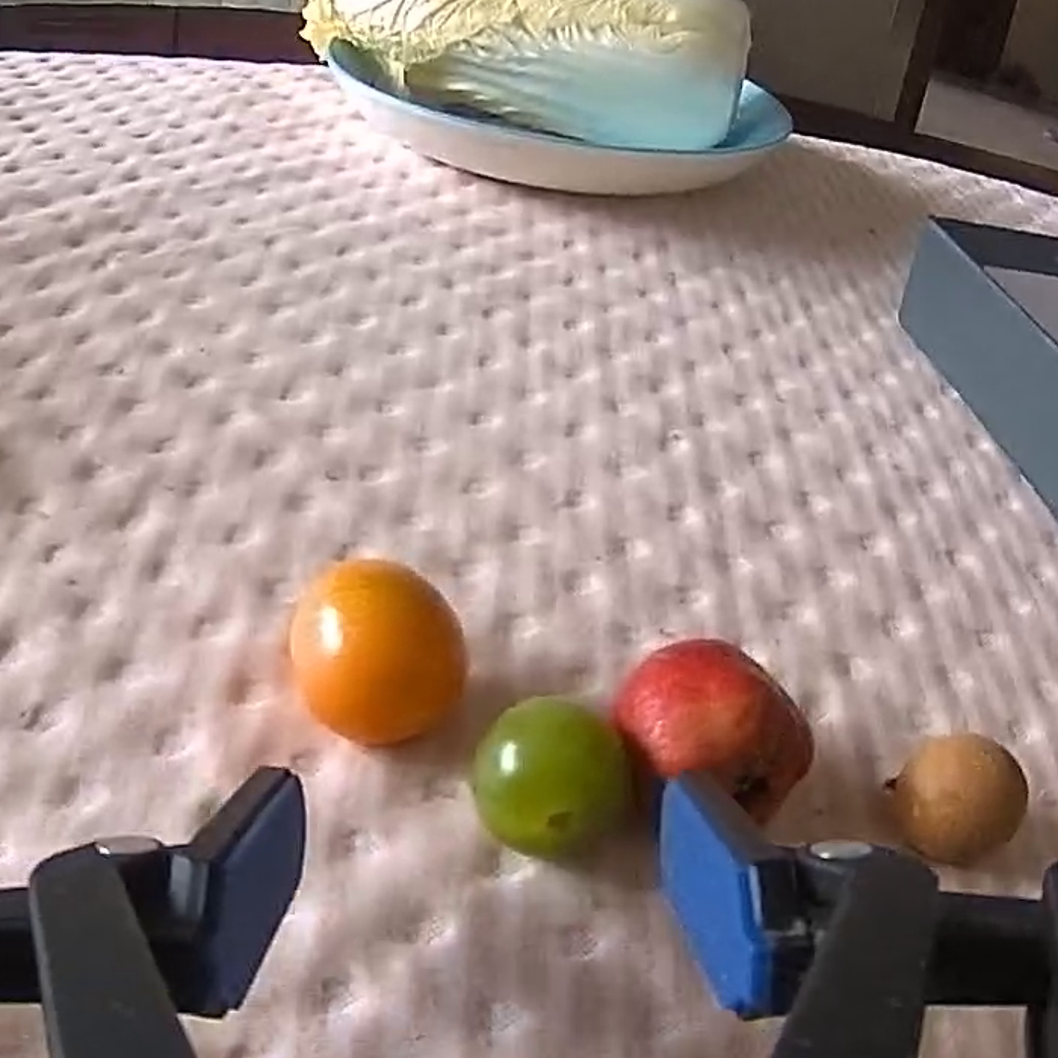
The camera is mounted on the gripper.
**If the orange located at (x=375, y=638) were in the middle of the frame, which direction, left or right, would the camera turn to put the green fruit located at (x=550, y=768) there instead?**
right

**Put a dot at the midpoint of the green fruit located at (x=550, y=768) and the orange located at (x=375, y=638): is the orange located at (x=375, y=638) to the dot's right or left?**
left

